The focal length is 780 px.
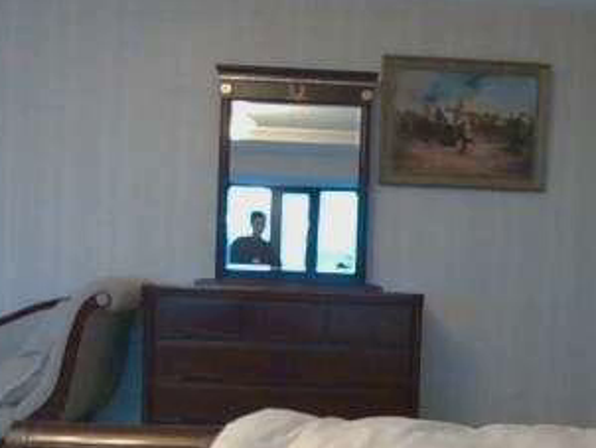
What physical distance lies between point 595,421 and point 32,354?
259.6 cm

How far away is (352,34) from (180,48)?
2.648ft

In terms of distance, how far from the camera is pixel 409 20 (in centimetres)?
380.4

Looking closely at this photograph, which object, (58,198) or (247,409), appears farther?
(58,198)

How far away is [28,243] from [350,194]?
5.000 feet

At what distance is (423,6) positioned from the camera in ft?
12.486

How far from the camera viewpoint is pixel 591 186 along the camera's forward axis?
371.7 centimetres

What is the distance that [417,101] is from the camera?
3770 millimetres

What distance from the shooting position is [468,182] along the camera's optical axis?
373.6 centimetres

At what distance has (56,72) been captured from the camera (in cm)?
385.5

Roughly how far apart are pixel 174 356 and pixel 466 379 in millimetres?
1407

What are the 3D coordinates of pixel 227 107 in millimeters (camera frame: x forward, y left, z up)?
(3750, 313, 529)

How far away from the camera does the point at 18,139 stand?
12.601 feet

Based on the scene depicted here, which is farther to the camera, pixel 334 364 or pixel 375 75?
pixel 375 75

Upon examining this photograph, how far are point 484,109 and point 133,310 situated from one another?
1881 millimetres

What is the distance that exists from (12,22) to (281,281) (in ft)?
5.630

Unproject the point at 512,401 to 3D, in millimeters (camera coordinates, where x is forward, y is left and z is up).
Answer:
(3656, -1047, -866)

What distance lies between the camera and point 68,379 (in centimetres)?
302.0

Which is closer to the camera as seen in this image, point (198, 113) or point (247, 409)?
point (247, 409)

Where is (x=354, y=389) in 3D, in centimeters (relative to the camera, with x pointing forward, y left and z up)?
(320.8, -23.7, -69.6)

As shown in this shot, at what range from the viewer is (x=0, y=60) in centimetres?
387.0
